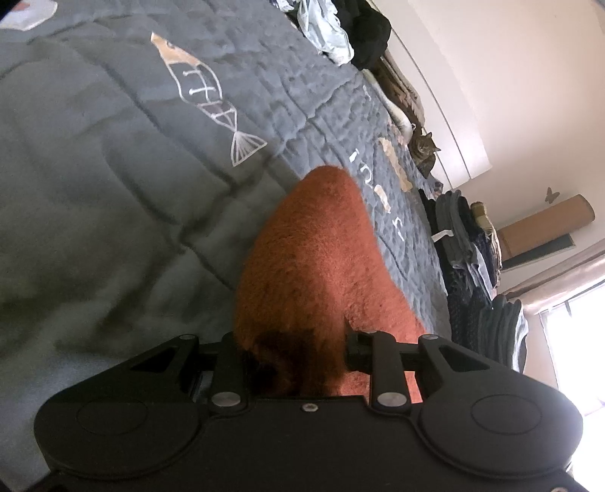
How far is the surface at <409, 122> from the surface at <529, 208>? Answer in a sentence. -> distance from the surface at <409, 122> to the surface at <529, 208> is roughly 1.37 meters
Please report the distance between the lens and the surface at <82, 370>. Answer in a sentence. -> Looking through the camera, the surface at <82, 370> is about 0.07 meters away.
Find the distance between the surface at <341, 117> and the surface at <522, 198>. Answer in a sentence. -> The distance from the surface at <341, 117> to the surface at <522, 198> is 2.07 meters.
Tell me which of the surface at <529, 208> and the surface at <409, 122> is more distant from the lens. Answer in a sentence. -> Given the surface at <529, 208> and the surface at <409, 122>, the farther one from the lens is the surface at <529, 208>.
